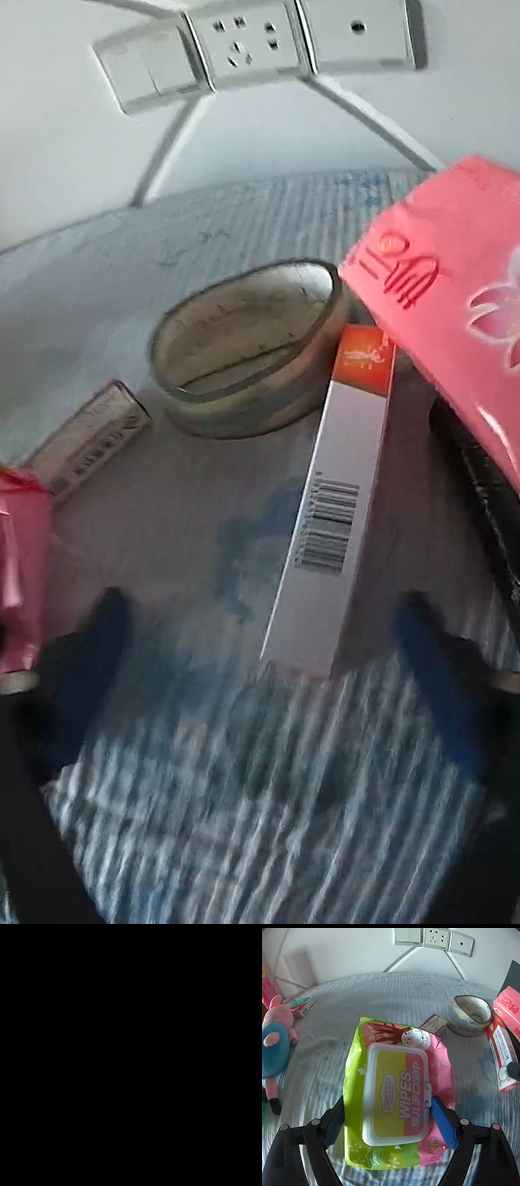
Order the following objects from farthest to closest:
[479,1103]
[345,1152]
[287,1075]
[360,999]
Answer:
[360,999]
[287,1075]
[479,1103]
[345,1152]

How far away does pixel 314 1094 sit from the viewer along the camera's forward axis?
0.140 m

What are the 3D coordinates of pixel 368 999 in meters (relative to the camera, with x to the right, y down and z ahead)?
(-0.047, -0.121, 0.236)

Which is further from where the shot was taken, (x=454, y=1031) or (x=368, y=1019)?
(x=454, y=1031)

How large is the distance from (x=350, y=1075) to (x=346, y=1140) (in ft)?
0.186

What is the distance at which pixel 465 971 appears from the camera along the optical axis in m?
0.290

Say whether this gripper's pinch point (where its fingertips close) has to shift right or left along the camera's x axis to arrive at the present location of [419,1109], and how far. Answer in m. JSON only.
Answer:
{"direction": "right", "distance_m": 0.025}

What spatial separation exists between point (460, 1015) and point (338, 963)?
0.386 metres

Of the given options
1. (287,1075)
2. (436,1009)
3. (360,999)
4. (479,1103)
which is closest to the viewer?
(479,1103)

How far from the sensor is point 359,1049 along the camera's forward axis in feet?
0.344

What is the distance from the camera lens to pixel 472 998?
0.588 ft

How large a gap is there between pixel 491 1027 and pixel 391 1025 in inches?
7.06

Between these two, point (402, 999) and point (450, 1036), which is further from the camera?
point (402, 999)

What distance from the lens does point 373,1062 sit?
0.327 feet

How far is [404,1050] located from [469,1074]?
0.357 feet

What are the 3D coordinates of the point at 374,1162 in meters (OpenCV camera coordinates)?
(-0.014, 0.089, 0.075)

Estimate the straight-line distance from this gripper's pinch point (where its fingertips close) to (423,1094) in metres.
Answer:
0.042

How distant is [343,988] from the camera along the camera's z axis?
0.276 m

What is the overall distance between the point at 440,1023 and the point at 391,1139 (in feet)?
0.538

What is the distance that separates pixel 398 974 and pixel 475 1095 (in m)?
0.352

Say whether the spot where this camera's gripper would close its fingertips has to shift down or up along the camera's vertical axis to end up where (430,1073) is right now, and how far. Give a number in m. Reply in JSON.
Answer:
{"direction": "up", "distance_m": 0.026}

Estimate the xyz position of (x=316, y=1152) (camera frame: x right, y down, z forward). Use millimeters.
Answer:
(-39, 50, 41)

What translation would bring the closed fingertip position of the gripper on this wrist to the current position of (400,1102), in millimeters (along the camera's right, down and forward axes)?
(8, -5, -36)

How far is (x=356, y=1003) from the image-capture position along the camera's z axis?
23.3 cm

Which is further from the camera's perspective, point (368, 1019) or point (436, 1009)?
point (436, 1009)

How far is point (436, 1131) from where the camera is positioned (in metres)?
0.092

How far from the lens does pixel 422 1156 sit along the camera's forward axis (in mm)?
81
